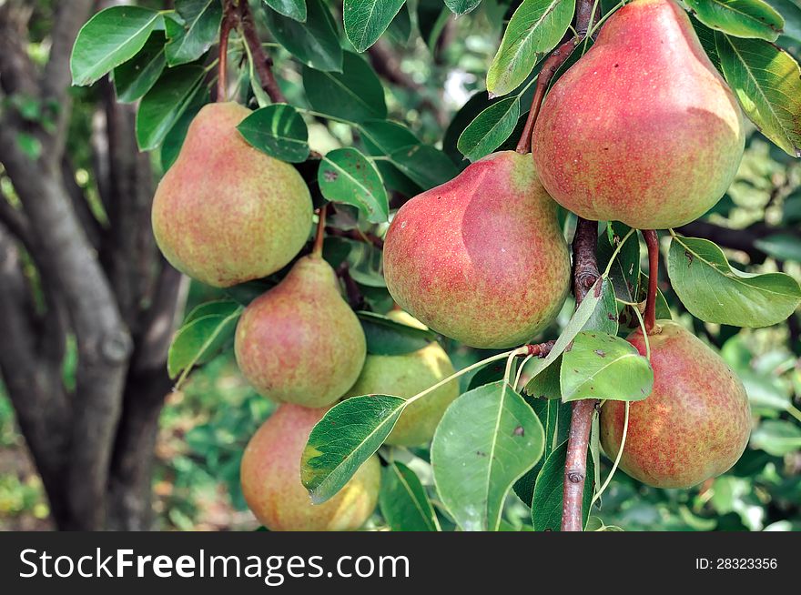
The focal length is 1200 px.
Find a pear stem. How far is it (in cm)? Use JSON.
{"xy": [652, 277], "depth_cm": 55.7}
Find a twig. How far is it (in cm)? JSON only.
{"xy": [581, 406], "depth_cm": 51.7}
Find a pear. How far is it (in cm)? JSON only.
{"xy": [481, 255], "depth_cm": 53.1}
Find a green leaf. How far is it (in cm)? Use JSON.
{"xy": [484, 452], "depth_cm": 50.4}
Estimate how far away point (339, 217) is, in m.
0.721
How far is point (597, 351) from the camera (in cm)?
51.0
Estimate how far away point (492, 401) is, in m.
0.523
